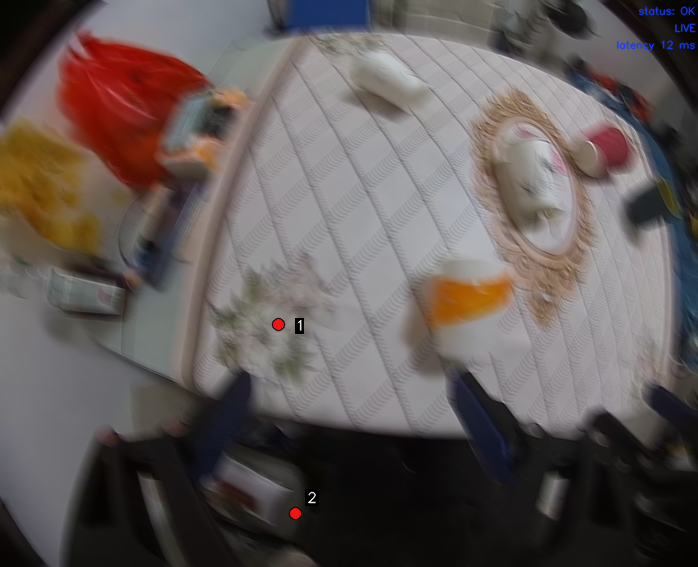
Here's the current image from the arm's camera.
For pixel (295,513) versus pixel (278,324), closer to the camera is pixel (278,324).
